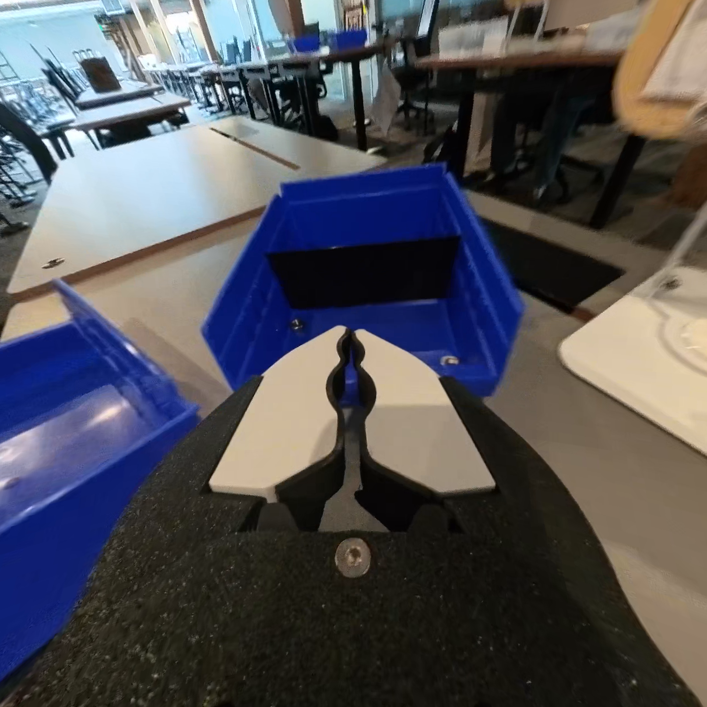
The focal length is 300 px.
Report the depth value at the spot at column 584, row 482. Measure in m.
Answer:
Estimated at 0.206 metres.
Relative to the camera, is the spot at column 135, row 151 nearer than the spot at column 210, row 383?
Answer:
no
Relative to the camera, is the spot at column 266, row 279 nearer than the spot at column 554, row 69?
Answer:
yes
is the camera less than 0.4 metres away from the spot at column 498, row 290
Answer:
yes
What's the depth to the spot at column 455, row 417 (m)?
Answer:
Approximately 0.080 metres.
